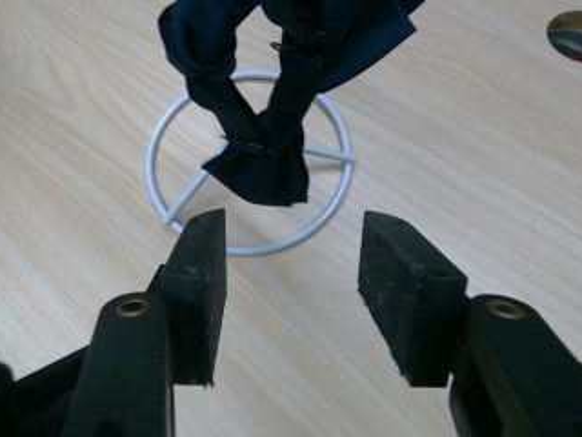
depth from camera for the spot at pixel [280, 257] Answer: It's about 24 cm away.
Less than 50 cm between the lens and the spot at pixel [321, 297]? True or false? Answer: True
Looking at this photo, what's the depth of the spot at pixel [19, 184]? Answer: About 26 cm.
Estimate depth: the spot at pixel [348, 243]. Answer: Roughly 24 cm from the viewpoint.
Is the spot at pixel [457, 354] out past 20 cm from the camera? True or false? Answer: False
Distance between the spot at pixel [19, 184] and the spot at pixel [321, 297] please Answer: Estimated: 22 cm.
